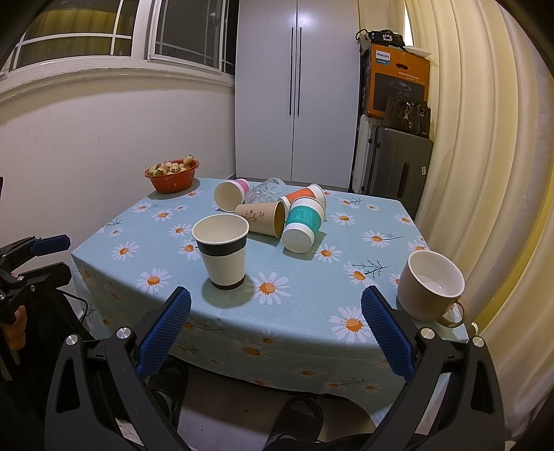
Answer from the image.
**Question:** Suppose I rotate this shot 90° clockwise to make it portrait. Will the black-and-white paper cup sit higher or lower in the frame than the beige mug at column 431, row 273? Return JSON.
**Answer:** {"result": "higher"}

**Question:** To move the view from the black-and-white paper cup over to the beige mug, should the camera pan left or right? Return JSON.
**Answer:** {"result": "right"}

